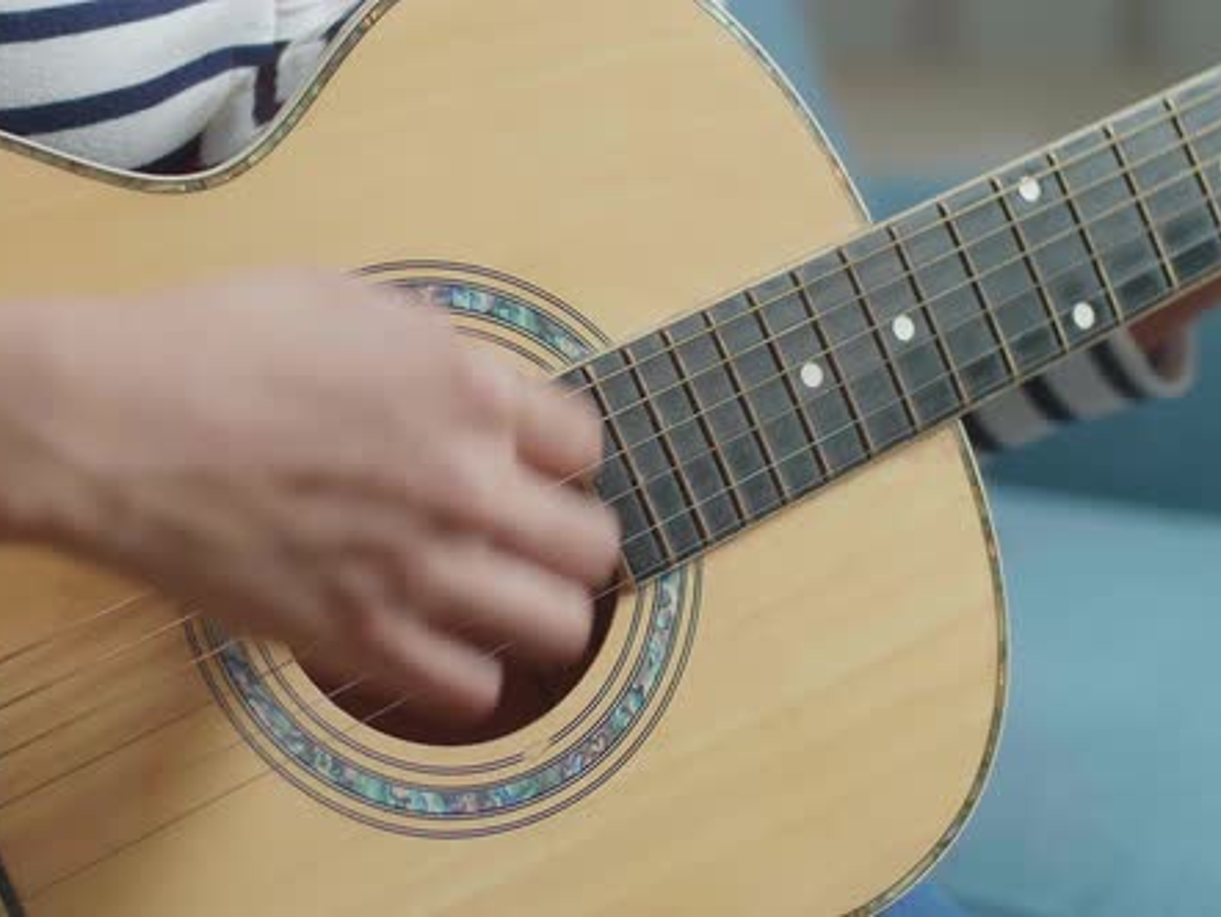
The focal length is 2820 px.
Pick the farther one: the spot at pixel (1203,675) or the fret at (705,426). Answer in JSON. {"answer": "spot at pixel (1203,675)"}
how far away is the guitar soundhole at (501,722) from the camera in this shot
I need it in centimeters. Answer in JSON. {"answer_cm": 80.3}
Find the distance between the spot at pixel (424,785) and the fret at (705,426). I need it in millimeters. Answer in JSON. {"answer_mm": 124}
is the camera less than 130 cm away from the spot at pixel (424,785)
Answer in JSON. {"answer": true}
